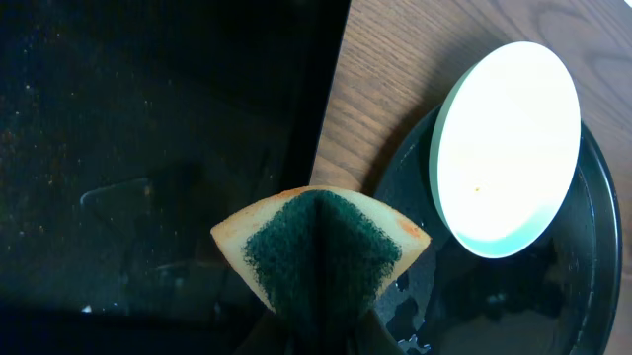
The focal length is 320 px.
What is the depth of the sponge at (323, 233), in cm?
7.8
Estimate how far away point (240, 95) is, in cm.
21.7
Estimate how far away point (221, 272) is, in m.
0.212
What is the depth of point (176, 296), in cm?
20.1
